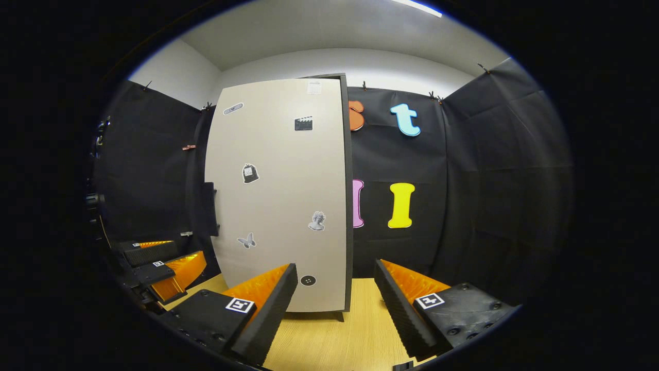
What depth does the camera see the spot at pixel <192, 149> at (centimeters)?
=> 113.5 cm
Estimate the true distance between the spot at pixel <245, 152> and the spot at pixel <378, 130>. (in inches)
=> 37.5 in
